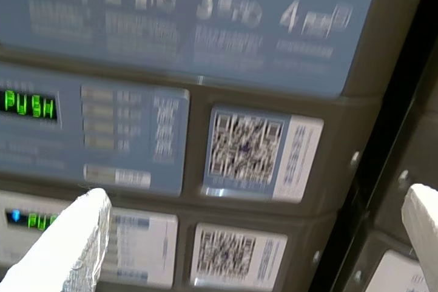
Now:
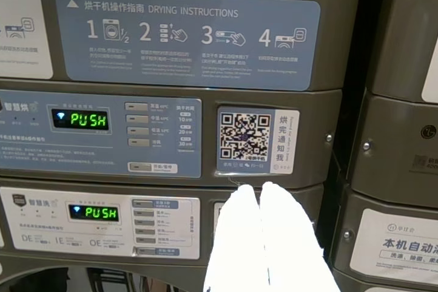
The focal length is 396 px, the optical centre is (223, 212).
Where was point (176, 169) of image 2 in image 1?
[148, 180]
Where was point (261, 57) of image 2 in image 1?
[280, 44]
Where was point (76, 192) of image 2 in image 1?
[15, 194]
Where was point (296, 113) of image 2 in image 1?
[318, 123]
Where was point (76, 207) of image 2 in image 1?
[15, 213]
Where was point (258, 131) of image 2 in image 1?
[264, 143]
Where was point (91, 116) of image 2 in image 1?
[32, 100]
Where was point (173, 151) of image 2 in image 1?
[147, 158]
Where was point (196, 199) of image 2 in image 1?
[173, 219]
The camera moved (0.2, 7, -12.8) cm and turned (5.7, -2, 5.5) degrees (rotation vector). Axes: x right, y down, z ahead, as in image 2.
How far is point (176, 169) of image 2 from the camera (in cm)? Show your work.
Same point in image 1: (148, 180)
Lens distortion: small
Corrected for the turn = (148, 180) rotated by (-5.7, 2, -5.5) degrees = (162, 226)
Disparity in y = 226 − 169 = 57 px
Pixels from centre = 226 − 212 = 14 px
Depth = (focal length × move down − pixels from centre × move ahead) / disparity = (396 × 7 − 14 × (-12.8)) / 57 = (2772 − (-179.2)) / 57 = 2951.2 / 57 = 51.8 cm
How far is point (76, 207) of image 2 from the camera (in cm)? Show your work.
Same point in image 1: (15, 213)
Lens distortion: small
Corrected for the turn = (15, 213) rotated by (-5.7, 2, -5.5) degrees = (34, 271)
Disparity in y = 271 − 207 = 64 px
Pixels from centre = 271 − 212 = 59 px
Depth = (focal length × move down − pixels from centre × move ahead) / disparity = (396 × 7 − 59 × (-12.8)) / 64 = (2772 − (-755.2)) / 64 = 3527.2 / 64 = 55.1 cm
